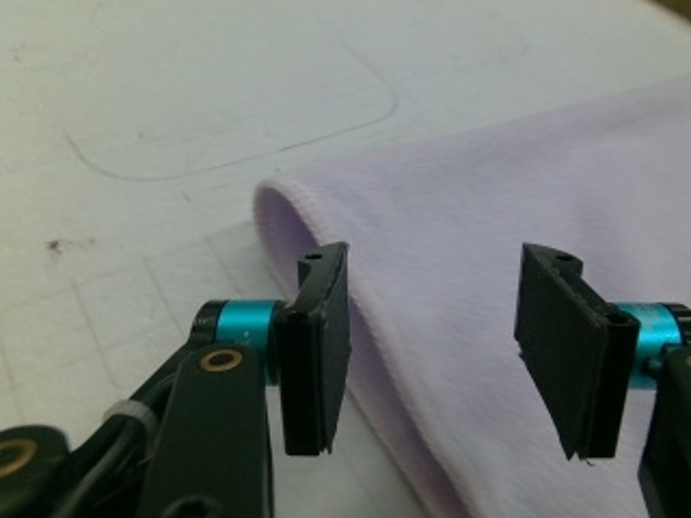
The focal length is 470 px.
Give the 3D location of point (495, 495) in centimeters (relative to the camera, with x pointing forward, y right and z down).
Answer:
(9.5, 3.2, 5.0)

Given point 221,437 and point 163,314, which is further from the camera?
point 163,314

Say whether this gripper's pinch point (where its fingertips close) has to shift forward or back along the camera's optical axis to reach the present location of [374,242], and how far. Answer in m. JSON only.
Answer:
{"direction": "forward", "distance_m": 0.049}

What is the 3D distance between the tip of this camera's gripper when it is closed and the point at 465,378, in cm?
3.0

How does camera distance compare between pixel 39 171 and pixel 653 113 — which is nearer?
pixel 39 171

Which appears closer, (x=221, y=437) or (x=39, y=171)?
(x=221, y=437)

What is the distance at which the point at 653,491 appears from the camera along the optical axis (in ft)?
0.210

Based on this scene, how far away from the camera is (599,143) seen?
0.767ft

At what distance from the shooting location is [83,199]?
0.164m

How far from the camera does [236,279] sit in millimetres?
151

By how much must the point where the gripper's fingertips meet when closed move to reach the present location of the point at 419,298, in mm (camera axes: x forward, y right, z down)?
(35, 4, 5)

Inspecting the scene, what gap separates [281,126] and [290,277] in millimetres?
88

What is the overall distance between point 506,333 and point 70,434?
0.120 meters

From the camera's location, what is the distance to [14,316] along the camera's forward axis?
0.440 ft

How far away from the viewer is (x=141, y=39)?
0.769 feet

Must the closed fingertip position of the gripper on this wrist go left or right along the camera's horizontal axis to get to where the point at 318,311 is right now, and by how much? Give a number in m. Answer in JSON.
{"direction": "left", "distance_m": 0.024}

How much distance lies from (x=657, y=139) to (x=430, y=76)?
13.2cm

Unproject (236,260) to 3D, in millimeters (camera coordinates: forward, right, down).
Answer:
(155, -35, 0)

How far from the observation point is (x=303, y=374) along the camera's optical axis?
75 mm

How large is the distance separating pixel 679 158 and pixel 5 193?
0.988 feet

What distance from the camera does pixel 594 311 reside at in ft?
0.233

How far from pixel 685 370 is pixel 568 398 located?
0.020 meters

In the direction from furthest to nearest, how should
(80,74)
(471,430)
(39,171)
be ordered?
(80,74) > (39,171) > (471,430)

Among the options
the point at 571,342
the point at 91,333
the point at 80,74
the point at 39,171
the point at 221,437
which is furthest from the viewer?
the point at 80,74

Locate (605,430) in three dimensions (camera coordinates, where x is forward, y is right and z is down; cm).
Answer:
(7.1, 4.1, 2.7)

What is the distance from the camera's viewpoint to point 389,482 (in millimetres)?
116

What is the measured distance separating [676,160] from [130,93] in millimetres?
270
